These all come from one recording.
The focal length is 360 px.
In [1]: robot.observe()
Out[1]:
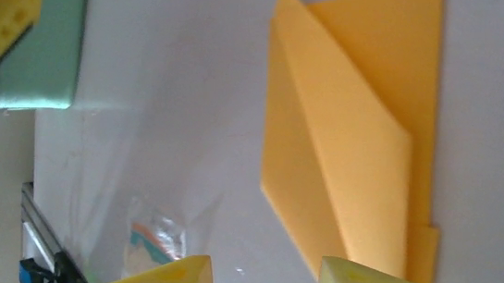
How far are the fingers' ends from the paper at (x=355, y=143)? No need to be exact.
The gap is 91mm.

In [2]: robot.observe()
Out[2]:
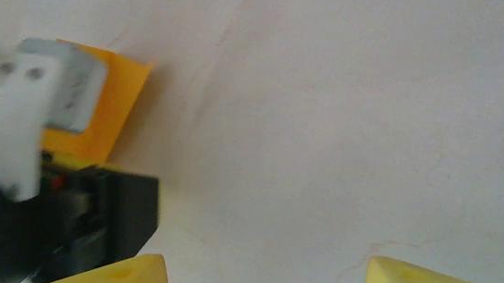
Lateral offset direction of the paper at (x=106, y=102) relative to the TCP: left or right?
Pretty sure it's left.

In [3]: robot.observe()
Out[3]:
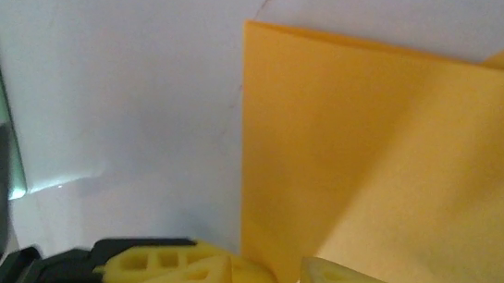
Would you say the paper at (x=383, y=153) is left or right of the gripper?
Hmm, right.

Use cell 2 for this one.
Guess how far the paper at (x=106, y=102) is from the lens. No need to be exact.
It's about 292mm away.

